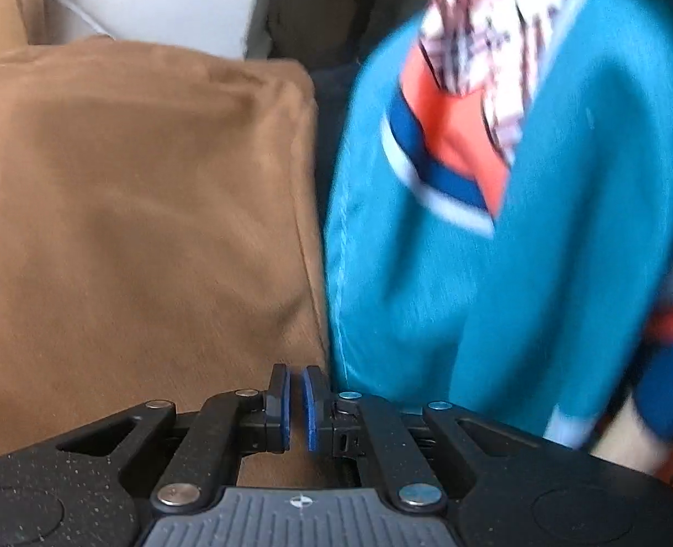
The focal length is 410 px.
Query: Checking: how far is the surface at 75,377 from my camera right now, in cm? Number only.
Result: 12.1
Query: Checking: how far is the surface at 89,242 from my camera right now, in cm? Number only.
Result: 14.1
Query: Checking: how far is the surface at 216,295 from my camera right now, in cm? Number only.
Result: 15.5
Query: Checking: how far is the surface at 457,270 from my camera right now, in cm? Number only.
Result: 12.6
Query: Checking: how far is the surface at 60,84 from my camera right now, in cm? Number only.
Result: 18.1
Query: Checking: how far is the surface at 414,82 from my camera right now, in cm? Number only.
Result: 13.1
